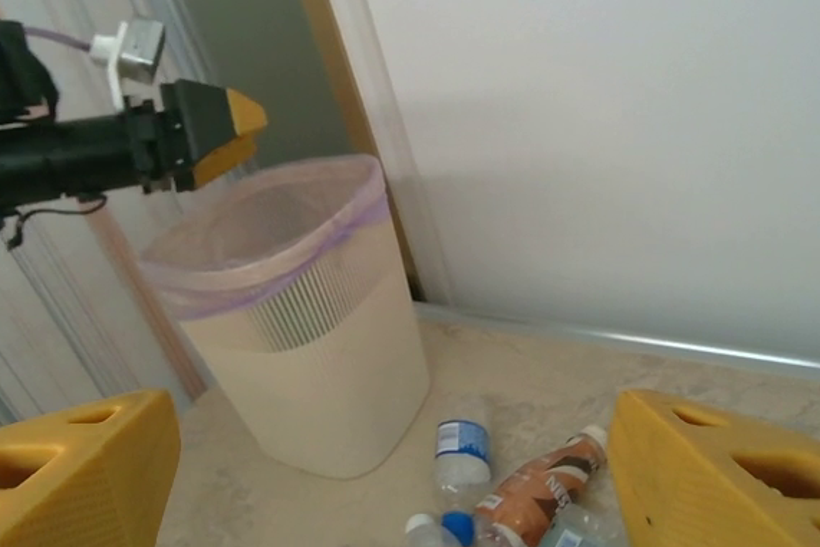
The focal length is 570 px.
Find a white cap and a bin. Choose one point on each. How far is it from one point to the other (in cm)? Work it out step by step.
White cap: pixel (418, 520), depth ~ 53.3 cm
Bin: pixel (282, 276), depth ~ 51.5 cm
Difference in the image plane ~ 26.5 cm
Depth difference = 53.3 - 51.5 = 1.8 cm
Total distance = sqrt(difference in the image plane**2 + depth difference**2) = sqrt(26.5**2 + 1.8**2) = 26.6 cm
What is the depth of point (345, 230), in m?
0.558
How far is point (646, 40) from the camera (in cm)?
60.1
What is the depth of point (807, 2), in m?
0.509
